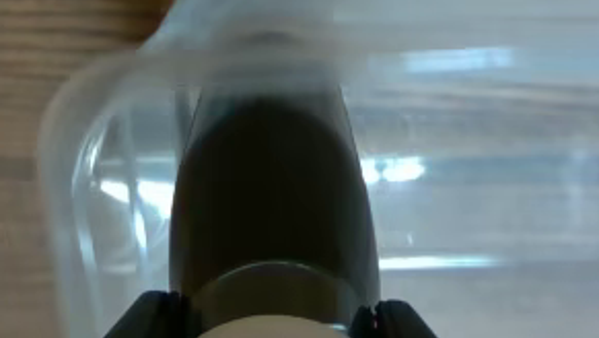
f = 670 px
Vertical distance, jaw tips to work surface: 12.5 cm
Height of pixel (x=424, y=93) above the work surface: 0.0 cm
